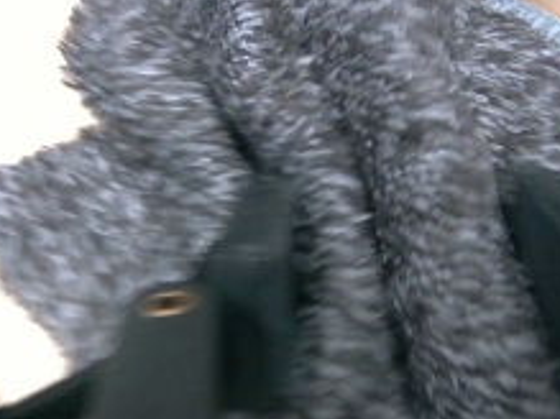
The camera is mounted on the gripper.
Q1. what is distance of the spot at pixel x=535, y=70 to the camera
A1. 3.6 inches

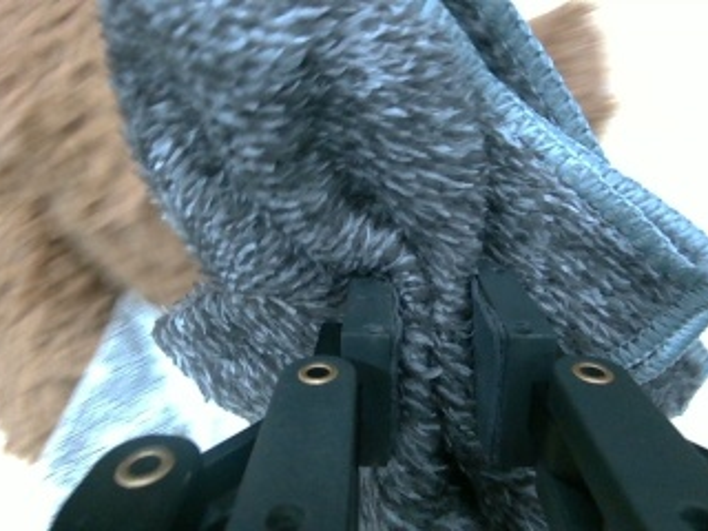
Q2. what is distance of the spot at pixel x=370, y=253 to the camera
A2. 3.5 inches

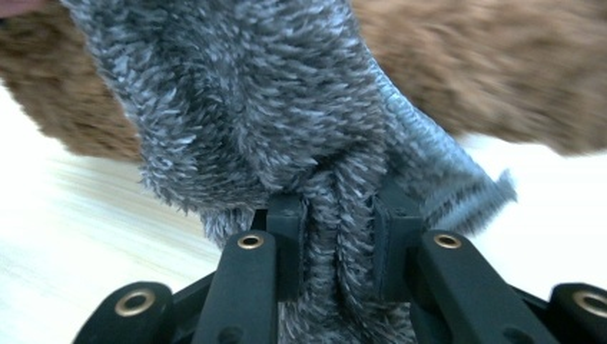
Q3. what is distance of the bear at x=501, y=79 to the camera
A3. 4.7 inches

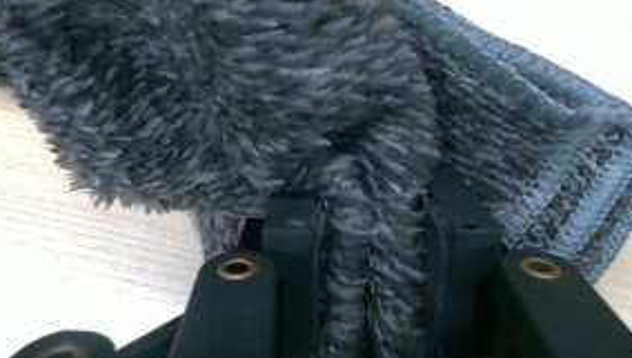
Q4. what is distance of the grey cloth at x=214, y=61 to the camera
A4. 3.2 inches

